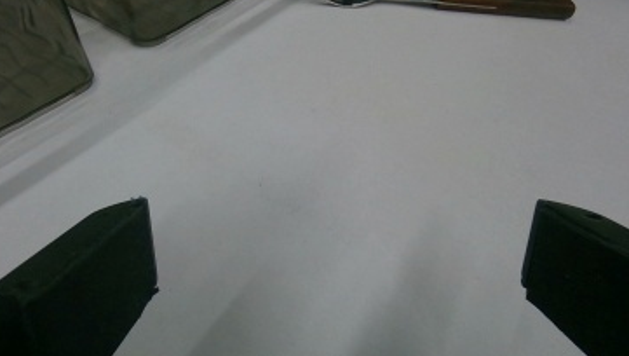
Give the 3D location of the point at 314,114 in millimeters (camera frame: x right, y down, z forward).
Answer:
(0, -31, 183)

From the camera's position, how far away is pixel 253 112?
17.9cm

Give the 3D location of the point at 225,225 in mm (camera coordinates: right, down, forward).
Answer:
(-33, 18, 140)

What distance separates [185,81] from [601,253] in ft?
0.582

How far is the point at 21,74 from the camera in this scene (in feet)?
0.487

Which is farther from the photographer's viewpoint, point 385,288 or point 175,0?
point 175,0

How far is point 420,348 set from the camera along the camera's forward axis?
0.121 metres

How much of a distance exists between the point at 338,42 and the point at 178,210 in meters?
0.139

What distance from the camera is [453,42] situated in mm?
239

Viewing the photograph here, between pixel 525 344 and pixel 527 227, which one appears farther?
pixel 527 227

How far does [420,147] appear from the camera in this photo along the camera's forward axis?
0.178 m

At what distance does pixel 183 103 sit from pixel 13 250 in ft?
0.294

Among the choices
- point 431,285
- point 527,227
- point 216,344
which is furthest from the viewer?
point 527,227

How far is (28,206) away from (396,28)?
216mm

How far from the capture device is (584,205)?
6.61 inches

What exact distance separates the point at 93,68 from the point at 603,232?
21.0 centimetres

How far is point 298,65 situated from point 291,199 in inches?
3.49

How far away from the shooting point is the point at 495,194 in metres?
0.166

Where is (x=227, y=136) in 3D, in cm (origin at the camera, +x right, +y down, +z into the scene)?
(-3.9, -1.8, 16.8)

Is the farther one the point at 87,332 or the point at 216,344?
the point at 216,344

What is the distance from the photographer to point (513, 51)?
241 mm

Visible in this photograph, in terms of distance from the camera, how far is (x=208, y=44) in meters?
0.209

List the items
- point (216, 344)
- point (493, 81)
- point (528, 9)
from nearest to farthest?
1. point (216, 344)
2. point (493, 81)
3. point (528, 9)
